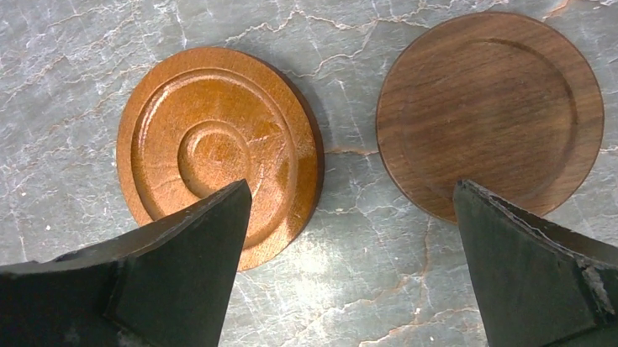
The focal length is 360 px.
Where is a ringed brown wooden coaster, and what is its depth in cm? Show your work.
Location: (491, 107)
Opposite edges: (377, 124), (602, 107)
Span in pixels = √((602 - 377)² + (124 - 107)²) = 226 px
Physical span ≈ 8.9 cm
Depth = focal length × physical span / span in pixels = 360 × 8.9 / 226 = 14.2 cm
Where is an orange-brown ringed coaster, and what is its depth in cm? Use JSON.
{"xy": [219, 126], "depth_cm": 17.7}
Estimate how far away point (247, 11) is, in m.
0.175
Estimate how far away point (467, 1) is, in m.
0.153
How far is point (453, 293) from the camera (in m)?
0.164
